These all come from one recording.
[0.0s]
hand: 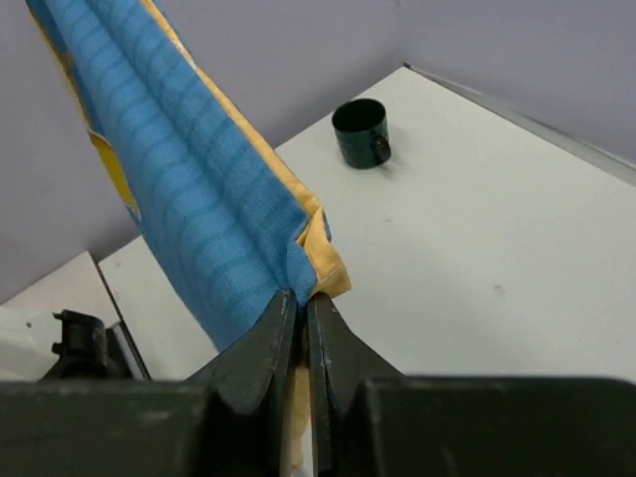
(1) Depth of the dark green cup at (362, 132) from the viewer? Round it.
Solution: 0.77 meters
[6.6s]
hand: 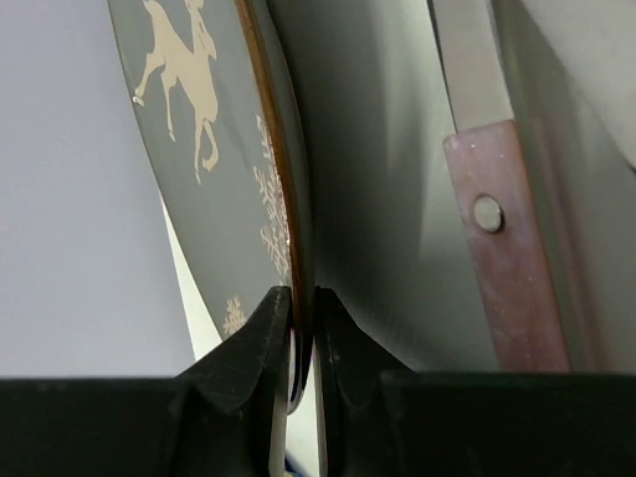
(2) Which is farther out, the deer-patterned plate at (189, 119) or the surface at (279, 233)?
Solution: the deer-patterned plate at (189, 119)
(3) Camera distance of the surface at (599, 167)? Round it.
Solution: 0.07 meters
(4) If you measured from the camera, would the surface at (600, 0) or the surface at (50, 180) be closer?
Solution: the surface at (600, 0)
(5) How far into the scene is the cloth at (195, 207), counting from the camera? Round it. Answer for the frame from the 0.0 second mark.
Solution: 0.18 meters
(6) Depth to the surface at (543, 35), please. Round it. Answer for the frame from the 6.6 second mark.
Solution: 0.07 meters
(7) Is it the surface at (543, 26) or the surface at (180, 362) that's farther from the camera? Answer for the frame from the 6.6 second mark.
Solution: the surface at (180, 362)
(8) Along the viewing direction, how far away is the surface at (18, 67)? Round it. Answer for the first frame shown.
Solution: 0.64 meters
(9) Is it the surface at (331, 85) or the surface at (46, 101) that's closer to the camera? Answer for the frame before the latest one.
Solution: the surface at (46, 101)
